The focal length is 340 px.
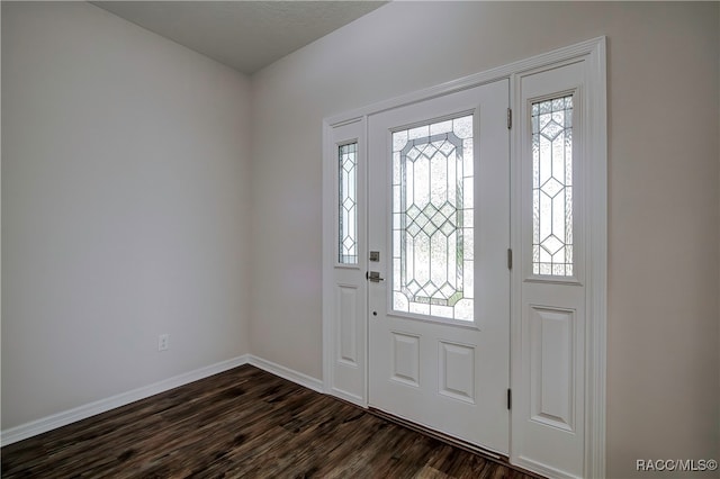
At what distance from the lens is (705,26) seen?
55.9 inches

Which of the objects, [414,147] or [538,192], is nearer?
[538,192]

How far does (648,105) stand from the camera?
1.52 metres

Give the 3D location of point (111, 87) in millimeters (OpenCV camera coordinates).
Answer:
(-1805, -1109, 2475)

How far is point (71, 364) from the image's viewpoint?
2299 millimetres

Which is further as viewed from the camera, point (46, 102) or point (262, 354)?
point (262, 354)

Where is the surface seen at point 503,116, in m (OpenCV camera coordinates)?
(0.80, -0.68, 1.89)

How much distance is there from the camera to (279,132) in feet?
10.2

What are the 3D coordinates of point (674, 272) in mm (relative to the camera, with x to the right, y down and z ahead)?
(1373, 145, 1484)

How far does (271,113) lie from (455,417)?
2897 mm

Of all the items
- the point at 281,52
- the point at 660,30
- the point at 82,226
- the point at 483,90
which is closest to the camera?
the point at 660,30

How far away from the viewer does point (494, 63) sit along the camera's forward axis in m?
1.93

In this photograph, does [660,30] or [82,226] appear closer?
[660,30]

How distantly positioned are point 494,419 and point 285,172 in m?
2.45

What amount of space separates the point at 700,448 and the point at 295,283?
2578 millimetres

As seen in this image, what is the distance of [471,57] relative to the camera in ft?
6.58

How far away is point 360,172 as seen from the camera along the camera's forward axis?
8.20ft

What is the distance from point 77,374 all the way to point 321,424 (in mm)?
1701

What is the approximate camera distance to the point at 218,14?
2439 millimetres

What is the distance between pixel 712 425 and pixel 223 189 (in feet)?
11.5

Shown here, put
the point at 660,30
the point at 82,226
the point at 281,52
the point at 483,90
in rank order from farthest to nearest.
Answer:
the point at 281,52, the point at 82,226, the point at 483,90, the point at 660,30

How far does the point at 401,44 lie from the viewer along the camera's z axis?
229 cm

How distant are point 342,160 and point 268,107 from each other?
1.11 metres
